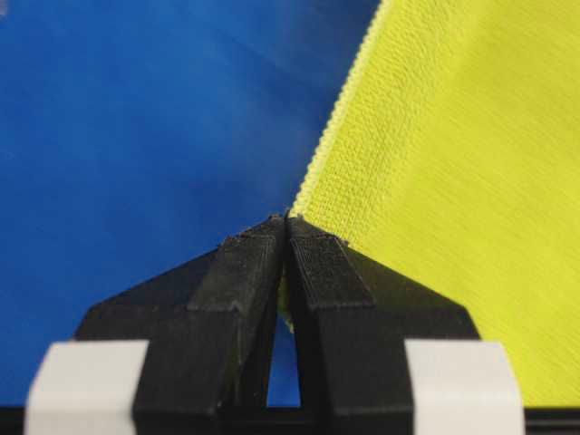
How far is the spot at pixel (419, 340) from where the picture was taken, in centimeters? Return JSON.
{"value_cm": 8.9}
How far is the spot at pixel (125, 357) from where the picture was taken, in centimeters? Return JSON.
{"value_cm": 8.9}
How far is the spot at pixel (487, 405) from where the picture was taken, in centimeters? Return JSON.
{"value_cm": 8.5}
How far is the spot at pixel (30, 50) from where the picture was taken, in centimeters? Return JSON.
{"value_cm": 22.0}
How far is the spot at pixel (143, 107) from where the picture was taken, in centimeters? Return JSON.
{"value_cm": 21.7}
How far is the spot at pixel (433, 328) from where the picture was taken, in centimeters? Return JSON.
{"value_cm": 9.0}
